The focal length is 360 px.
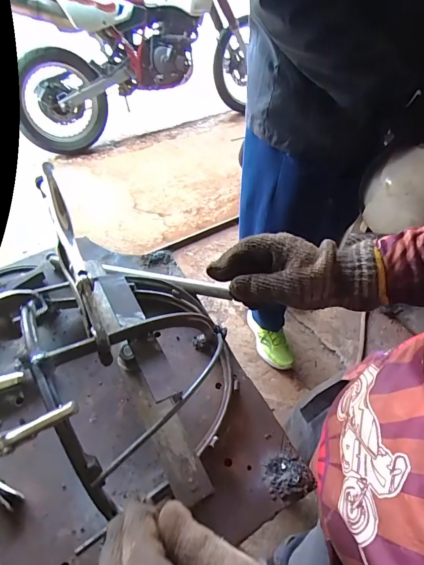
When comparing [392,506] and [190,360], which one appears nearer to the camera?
[392,506]

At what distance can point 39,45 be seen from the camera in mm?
1949

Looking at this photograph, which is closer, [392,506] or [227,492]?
[392,506]

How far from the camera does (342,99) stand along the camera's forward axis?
60.9cm

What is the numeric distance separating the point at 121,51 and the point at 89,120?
1.556 ft

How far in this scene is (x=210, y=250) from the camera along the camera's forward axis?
1665mm

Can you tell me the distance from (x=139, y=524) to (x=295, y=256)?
26.8cm

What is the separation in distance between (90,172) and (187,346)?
2.152 m

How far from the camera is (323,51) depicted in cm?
55.1

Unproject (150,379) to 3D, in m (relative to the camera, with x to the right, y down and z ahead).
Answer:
(-0.052, 0.082, 0.301)

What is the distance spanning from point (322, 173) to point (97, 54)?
6.451 ft

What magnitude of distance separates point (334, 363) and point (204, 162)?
1440 mm

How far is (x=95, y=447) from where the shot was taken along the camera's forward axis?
35.7 cm

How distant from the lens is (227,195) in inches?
75.73

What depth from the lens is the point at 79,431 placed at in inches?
14.38

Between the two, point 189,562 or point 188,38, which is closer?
point 189,562

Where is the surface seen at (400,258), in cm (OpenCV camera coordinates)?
(18.6, -2.4, 35.0)

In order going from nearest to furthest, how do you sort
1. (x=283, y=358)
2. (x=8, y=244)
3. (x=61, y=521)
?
(x=61, y=521) < (x=283, y=358) < (x=8, y=244)

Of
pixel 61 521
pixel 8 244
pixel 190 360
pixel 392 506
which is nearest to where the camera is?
pixel 392 506

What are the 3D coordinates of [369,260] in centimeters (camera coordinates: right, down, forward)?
(15.8, -2.2, 35.7)

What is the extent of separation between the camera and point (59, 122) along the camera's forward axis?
7.523 feet

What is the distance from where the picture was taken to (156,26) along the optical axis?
7.100 feet

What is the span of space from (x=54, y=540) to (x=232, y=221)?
4.974 feet
